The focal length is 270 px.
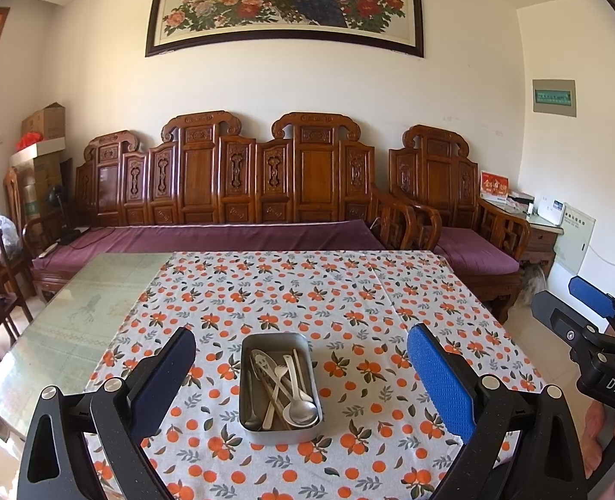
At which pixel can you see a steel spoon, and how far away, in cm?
[301,411], 36.7 cm

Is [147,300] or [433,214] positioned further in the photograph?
[433,214]

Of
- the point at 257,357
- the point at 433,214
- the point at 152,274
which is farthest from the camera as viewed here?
the point at 433,214

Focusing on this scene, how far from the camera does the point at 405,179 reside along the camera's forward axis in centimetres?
153.7

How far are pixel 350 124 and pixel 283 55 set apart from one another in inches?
23.63

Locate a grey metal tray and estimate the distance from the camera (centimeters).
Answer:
(248,396), 40.0 centimeters

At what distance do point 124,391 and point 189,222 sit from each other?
1592 mm

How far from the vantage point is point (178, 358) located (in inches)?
3.67

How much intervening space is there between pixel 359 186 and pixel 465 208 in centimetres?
78.4

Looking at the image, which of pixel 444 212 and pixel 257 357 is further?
pixel 444 212

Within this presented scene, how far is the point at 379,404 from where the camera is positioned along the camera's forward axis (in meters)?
0.396

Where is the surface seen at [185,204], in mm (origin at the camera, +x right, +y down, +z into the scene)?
(-740, -277, 1472)

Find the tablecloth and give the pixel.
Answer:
(346, 305)

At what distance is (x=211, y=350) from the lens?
1.634 ft

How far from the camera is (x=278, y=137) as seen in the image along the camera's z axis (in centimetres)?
144.0

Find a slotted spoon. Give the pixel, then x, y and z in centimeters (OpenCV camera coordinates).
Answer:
(262, 361), at (-8.2, 20.3, 44.7)

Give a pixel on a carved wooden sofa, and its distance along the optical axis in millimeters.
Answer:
(234, 202), 1491 millimeters

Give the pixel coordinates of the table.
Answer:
(66, 327)

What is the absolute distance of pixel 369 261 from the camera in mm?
887

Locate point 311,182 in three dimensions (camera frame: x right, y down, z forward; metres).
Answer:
(0.026, -0.392, 1.503)

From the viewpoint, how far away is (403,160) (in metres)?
1.510

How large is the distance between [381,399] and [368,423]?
0.057 metres

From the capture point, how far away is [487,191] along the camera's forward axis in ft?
5.124
